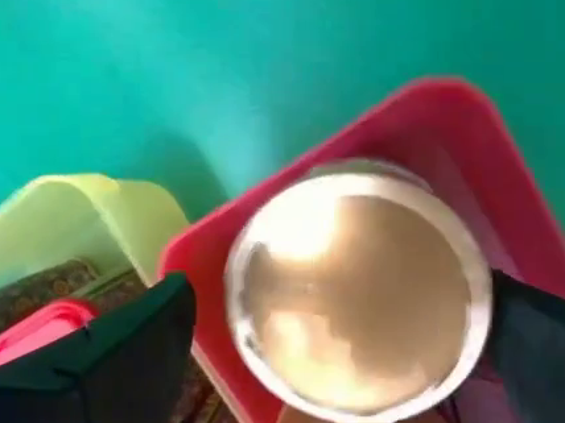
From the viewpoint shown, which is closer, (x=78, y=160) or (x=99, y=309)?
(x=99, y=309)

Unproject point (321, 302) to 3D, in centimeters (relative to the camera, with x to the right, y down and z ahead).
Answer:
(0.9, 2.1, 9.6)

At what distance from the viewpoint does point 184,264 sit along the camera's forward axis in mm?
156

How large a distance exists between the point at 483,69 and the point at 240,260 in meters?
0.139

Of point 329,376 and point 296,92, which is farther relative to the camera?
point 296,92

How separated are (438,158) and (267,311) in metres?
0.117

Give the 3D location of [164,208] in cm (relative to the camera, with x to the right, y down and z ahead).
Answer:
(-5.2, -0.1, 19.1)

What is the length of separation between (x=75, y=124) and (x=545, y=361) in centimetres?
21.5

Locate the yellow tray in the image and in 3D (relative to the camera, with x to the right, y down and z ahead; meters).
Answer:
[67,229], at (-0.105, 0.009, 0.211)

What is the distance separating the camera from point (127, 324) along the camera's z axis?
0.075 m

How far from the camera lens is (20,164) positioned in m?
0.224

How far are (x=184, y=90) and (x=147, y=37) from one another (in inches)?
1.14

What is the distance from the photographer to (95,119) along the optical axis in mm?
211

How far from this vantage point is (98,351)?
0.215ft

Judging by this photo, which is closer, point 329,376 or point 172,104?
point 329,376

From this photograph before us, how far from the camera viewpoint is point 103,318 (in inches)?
3.10

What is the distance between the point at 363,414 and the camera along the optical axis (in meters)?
0.097

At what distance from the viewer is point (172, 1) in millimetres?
193
